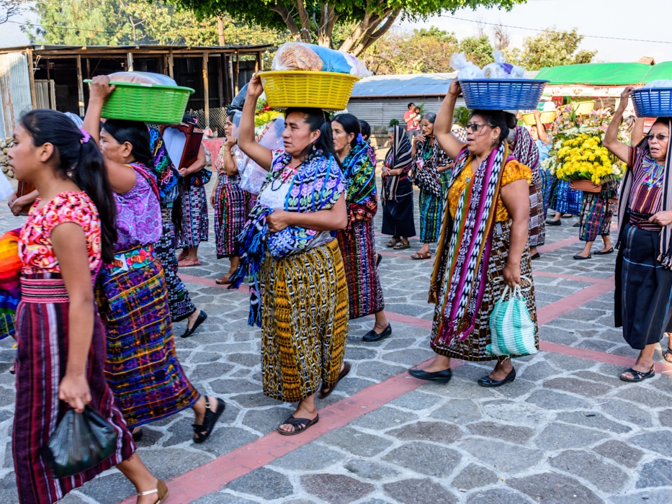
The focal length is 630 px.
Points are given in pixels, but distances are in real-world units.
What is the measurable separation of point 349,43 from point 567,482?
57.0ft

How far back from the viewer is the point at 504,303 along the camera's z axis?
430cm

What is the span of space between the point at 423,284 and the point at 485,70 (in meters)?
3.70

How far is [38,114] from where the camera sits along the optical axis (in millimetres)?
2524

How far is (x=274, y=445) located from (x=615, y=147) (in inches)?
130

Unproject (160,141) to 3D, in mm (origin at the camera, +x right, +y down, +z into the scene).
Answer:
(-1570, -987, 5631)

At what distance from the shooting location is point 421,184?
9.05 meters

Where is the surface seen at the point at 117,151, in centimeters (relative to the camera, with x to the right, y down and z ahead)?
(-127, -58, 364)

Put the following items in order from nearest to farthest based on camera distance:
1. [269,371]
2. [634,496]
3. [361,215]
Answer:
[634,496]
[269,371]
[361,215]

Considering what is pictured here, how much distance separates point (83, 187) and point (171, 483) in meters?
1.71

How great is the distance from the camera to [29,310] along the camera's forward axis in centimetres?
252

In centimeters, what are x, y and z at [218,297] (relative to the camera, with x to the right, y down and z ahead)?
(-132, 50, 708)

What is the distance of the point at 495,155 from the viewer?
4.17 m

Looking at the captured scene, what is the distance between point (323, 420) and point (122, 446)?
1614 mm

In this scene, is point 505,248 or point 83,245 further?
point 505,248

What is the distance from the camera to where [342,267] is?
158 inches

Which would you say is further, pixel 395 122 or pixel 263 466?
pixel 395 122

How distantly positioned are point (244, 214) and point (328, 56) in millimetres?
4126

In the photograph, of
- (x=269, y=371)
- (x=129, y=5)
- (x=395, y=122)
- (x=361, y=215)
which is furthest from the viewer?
(x=129, y=5)

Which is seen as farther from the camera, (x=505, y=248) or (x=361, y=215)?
(x=361, y=215)

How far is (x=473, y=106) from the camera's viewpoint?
410 cm

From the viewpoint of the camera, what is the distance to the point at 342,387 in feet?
15.3

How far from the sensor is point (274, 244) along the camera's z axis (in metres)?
3.65
